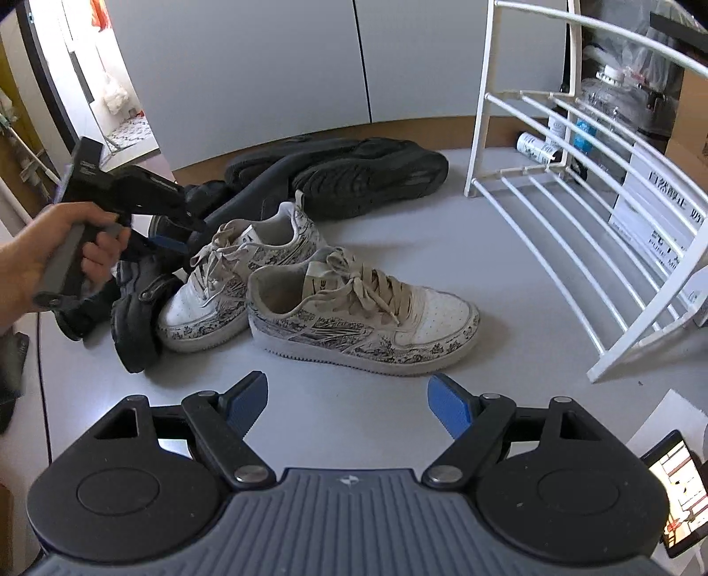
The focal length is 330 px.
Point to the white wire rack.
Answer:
[575, 190]

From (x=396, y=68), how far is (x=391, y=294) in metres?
0.496

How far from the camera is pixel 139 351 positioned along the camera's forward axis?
0.385 metres

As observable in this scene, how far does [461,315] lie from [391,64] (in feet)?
1.711

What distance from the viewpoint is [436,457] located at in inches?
12.52

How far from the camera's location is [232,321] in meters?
0.442

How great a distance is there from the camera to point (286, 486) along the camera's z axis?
2.08 inches

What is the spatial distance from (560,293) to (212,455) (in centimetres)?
49.6

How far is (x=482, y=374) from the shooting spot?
36.7 centimetres

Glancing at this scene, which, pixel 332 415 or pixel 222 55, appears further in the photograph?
pixel 222 55

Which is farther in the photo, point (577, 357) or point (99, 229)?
point (577, 357)

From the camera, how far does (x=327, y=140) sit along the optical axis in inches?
23.47

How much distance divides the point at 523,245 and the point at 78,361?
844 mm

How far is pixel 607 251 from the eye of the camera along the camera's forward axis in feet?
1.461

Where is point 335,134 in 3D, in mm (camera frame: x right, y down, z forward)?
(-33, -367, 654)

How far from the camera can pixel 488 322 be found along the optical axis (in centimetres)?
41.0

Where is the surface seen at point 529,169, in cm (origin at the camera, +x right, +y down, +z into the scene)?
(36.0, -26.6, 55.0)

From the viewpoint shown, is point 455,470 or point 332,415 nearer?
point 455,470
